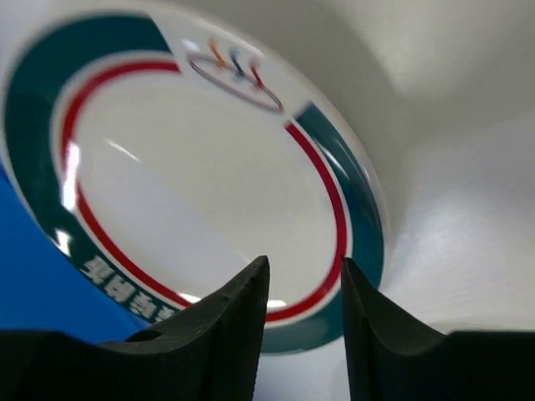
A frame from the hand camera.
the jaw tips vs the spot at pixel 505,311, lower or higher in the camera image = higher
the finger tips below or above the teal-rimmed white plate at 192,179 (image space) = below
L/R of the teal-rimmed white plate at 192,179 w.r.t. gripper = left
